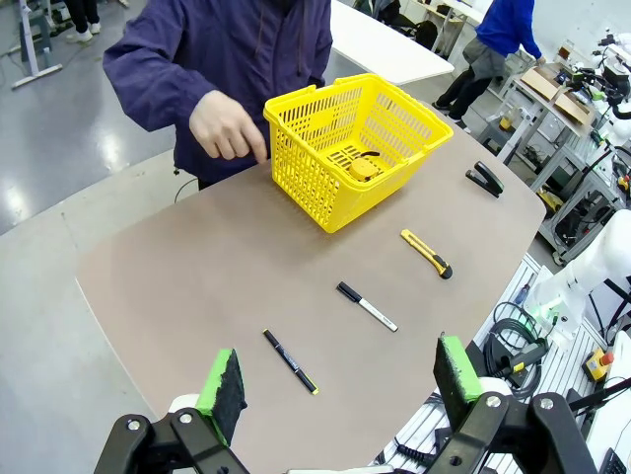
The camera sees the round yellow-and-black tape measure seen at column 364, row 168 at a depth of 83.0 cm.
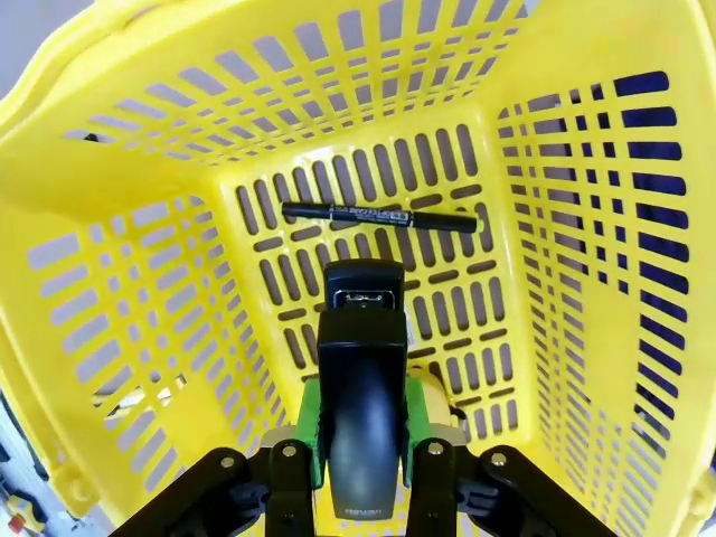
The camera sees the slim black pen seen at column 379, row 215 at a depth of 25.6 cm.
